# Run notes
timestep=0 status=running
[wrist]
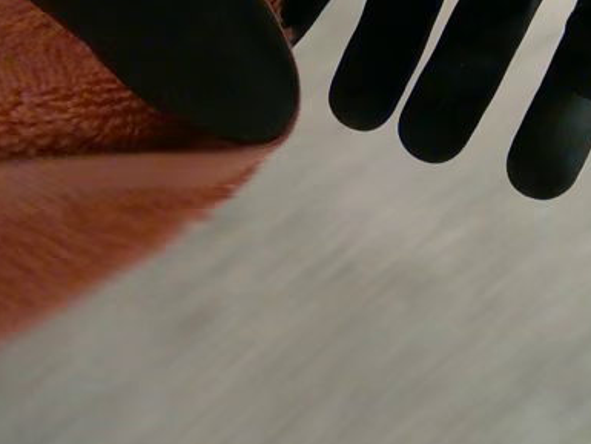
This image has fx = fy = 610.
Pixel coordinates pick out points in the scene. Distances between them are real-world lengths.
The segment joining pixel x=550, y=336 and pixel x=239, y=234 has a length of 0.31m.
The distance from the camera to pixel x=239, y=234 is 0.56m.
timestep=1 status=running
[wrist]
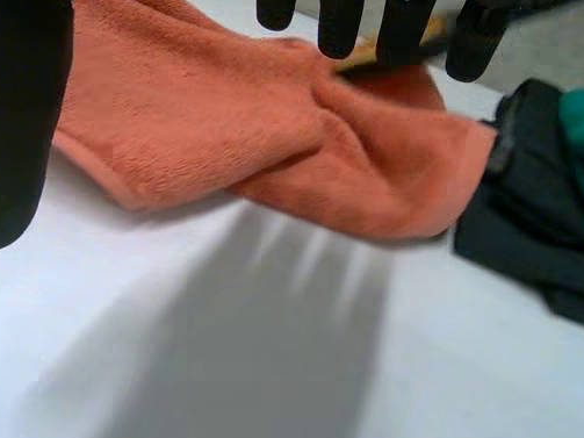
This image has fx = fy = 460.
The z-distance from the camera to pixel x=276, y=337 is 0.20m.
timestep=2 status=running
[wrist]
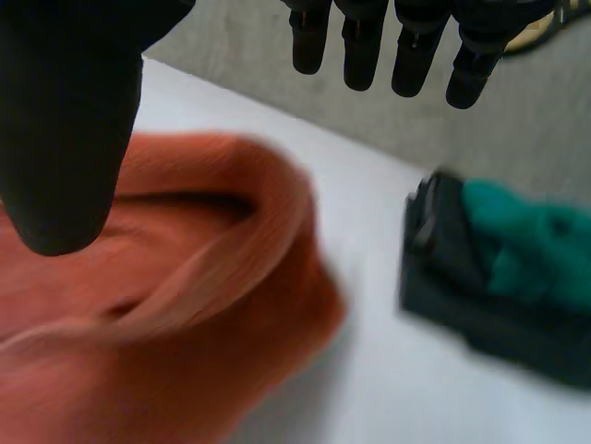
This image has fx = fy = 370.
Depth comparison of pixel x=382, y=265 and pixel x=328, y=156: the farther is pixel x=328, y=156.
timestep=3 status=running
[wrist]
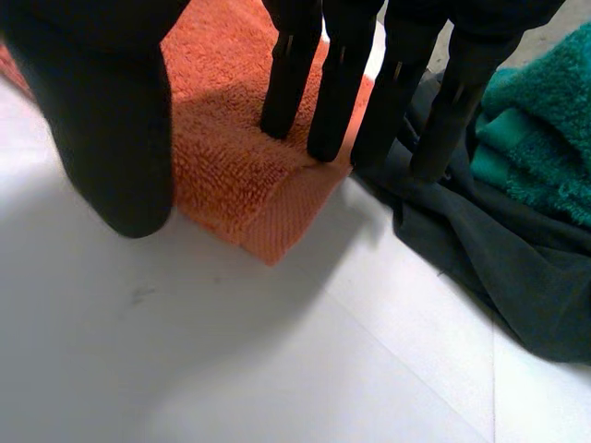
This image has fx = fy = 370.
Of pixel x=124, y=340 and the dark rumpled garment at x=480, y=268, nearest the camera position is pixel x=124, y=340.
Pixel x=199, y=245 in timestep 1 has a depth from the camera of 0.23m.
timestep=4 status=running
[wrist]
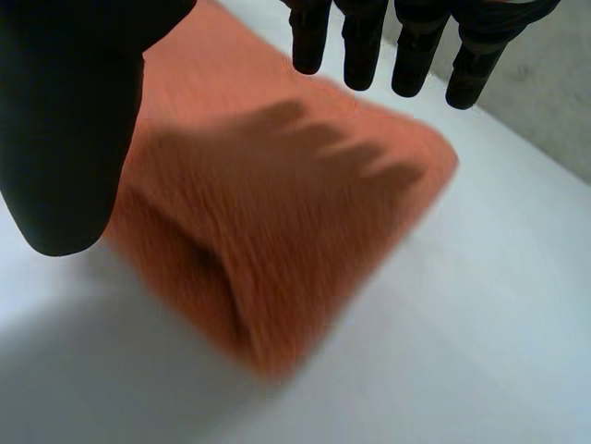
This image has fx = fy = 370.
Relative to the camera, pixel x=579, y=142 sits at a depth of 0.55m.
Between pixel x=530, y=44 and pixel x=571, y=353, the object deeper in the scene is pixel x=530, y=44.
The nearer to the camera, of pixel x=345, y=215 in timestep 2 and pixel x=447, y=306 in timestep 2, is pixel x=447, y=306 in timestep 2.
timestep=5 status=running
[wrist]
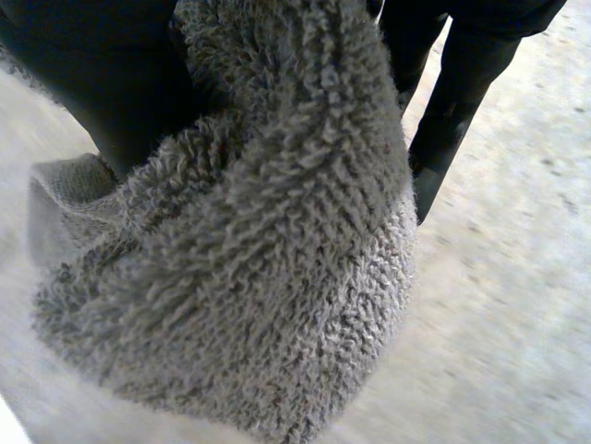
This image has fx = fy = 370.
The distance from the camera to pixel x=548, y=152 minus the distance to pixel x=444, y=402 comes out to 0.11m.
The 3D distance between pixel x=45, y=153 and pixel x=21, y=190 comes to 0.07m.
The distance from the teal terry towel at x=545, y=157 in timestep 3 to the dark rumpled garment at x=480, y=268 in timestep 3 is 0.06m.
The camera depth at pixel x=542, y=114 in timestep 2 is 0.62m.
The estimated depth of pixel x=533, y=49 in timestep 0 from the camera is 0.64m.
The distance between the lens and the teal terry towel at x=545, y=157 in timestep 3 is 0.18m.
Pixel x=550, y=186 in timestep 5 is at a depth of 0.60m.
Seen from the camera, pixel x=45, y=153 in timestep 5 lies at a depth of 0.55m.
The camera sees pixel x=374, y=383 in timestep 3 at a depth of 0.13m.
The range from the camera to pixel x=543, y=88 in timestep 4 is 0.55m.
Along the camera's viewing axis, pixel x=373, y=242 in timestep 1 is 0.28m out.
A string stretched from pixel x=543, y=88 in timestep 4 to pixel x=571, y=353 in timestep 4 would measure 0.49m.
